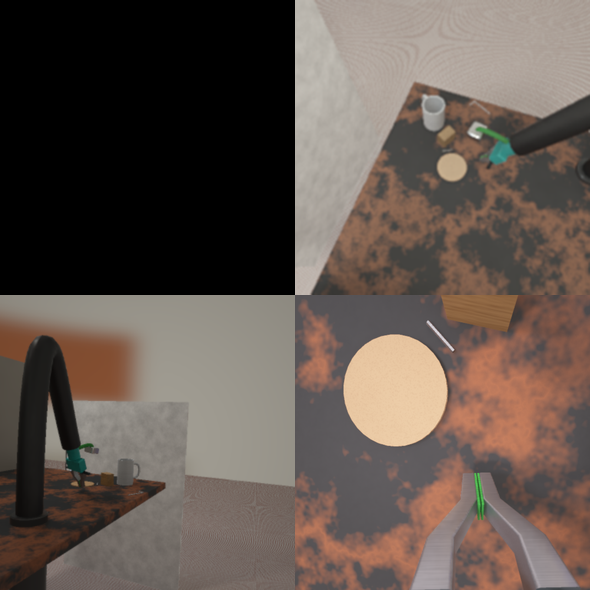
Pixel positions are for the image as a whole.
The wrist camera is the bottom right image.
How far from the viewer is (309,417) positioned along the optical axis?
169 millimetres

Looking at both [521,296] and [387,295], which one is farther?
[387,295]

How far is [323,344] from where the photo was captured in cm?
15.9

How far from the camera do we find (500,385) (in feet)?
0.42

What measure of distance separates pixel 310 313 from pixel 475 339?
15.0 centimetres

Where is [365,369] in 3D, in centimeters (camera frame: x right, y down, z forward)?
(-6.5, -6.3, 14.7)

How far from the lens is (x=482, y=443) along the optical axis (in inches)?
5.31

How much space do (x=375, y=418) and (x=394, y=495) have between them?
0.240 ft

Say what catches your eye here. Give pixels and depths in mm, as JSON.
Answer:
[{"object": "coaster", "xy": [395, 390], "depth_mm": 143}]

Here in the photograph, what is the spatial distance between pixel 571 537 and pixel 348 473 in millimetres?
208

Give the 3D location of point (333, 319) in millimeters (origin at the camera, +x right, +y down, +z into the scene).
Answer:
(-95, -108, 154)

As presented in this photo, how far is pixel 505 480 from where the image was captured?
0.13 meters

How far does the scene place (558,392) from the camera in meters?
0.12

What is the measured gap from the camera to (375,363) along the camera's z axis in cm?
14.5

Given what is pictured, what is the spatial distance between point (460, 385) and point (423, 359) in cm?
3.7

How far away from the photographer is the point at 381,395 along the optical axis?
0.481 feet
